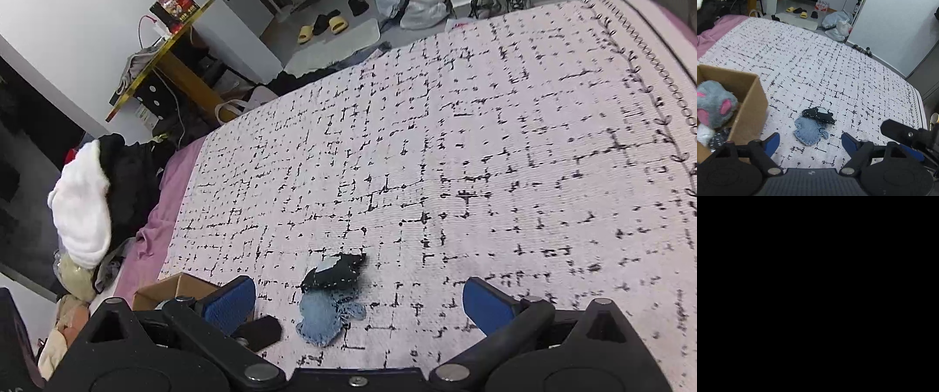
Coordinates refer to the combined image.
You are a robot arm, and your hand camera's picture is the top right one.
I'm trying to figure out if the patterned bedspread at pixel (830, 73) or the cardboard box at pixel (751, 100) is closer to the camera. Which?
The cardboard box is the nearer one.
Which one's nearer, the spot at pixel (889, 111) or the spot at pixel (894, 69)?
The spot at pixel (889, 111) is nearer.
How much farther from the camera is the spot at pixel (903, 51) than the spot at pixel (901, 22)?
Depth difference is 22.9 centimetres.
Work out how far the spot at pixel (795, 110) is from the camera's viewpoint.
26.3 centimetres, roughly.
What's the camera's distance to the spot at pixel (883, 93)?
The camera is 38.3 centimetres from the spot at pixel (883, 93).
What depth does the camera see the spot at pixel (840, 103) at?
It's about 30.6 centimetres away.
Please determine how far apart the patterned bedspread at pixel (830, 73) and the cardboard box at pixel (751, 100) are.
About 25.9 centimetres, straight-line.
